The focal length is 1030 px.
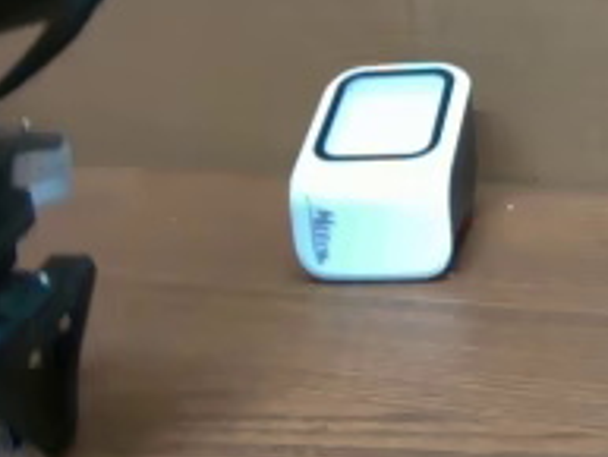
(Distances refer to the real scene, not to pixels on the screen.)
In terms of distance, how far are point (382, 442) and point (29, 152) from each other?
0.184 metres

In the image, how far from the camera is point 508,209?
643mm

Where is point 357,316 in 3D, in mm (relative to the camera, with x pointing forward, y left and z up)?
(552, -30, -47)

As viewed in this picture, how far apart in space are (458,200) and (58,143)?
8.66 inches

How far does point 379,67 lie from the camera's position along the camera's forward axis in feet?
2.284

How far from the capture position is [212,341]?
557 millimetres

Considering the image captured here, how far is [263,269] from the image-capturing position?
628mm

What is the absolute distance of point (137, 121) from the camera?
83.6cm

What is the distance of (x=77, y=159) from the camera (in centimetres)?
88.7

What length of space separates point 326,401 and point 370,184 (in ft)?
0.437

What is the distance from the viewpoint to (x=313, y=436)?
459mm

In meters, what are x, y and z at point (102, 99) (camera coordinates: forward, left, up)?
(0.845, 0.146, 0.099)

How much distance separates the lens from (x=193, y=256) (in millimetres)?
661

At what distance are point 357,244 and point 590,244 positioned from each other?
135mm

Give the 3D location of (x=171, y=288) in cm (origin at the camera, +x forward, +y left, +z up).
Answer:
(62.3, 7.1, -3.4)

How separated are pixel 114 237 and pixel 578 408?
0.368m

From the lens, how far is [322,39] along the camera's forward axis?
2.348 ft
